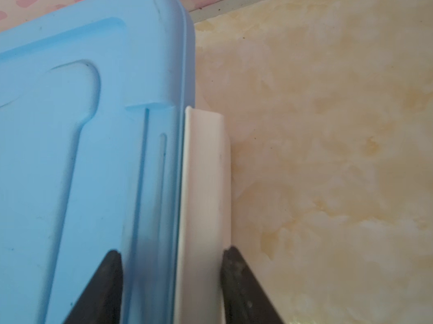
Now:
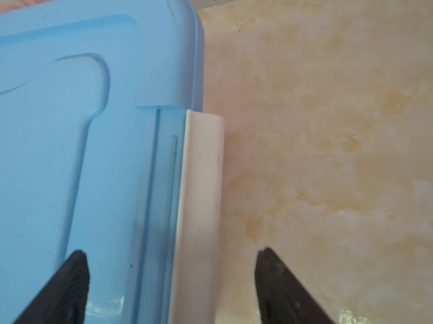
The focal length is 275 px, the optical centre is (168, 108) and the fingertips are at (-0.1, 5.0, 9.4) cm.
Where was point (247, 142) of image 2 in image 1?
[257, 151]
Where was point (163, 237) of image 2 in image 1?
[153, 243]
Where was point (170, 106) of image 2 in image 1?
[158, 104]
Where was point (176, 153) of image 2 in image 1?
[166, 152]
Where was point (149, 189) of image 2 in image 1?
[138, 193]
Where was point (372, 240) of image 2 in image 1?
[402, 253]
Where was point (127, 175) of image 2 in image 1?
[117, 179]
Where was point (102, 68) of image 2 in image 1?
[92, 73]
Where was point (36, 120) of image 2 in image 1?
[30, 130]
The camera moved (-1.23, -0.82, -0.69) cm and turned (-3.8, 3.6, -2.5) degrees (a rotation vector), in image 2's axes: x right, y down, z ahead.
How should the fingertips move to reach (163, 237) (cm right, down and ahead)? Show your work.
Match in image 1: (153, 243)
Lens distortion: small
Without the rotation = (153, 243) rotated by (3.8, -3.6, 2.5) degrees = (131, 221)
Shift in x = 131 − 163 = -32 px
Pixels from centre = 131 − 168 = -37 px
Depth = (focal length × move right − pixels from centre × move ahead) / shift = (275 × (-1.23) − (-37) × (-0.69)) / (-32) = (-338.25 − 25.53) / (-32) = -363.78 / (-32) = 11.4 cm
Right of the camera ≈ -0.2 cm
Down from the camera ≈ 5.0 cm
Offset = (right, down, depth) − fingertips = (-0.2, 5.0, 11.4) − (-0.1, 5.0, 9.4) = (-0.1, 0.0, 2.0) cm
Between the fingers? no
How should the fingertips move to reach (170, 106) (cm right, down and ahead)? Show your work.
Match in image 1: (158, 104)
Lens distortion: small
Without the rotation = (158, 104) rotated by (3.8, -3.6, 2.5) degrees = (141, 85)
Shift in x = 141 − 170 = -29 px
Pixels from centre = 141 − 168 = -27 px
Depth = (focal length × move right − pixels from centre × move ahead) / shift = (275 × (-1.23) − (-27) × (-0.69)) / (-29) = (-338.25 − 18.63) / (-29) = -356.88 / (-29) = 12.3 cm
Right of the camera = (x − centre x) × depth / focal length = (170 − 168) × 12.3 / 275 = 0.1 cm
Down from the camera = (y − centre y) × depth / focal length = (106 − 108) × 12.3 / 275 = -0.1 cm
Offset = (right, down, depth) − fingertips = (0.1, -0.1, 12.3) − (-0.1, 5.0, 9.4) = (0.2, -5.1, 2.9) cm
Between the fingers? no
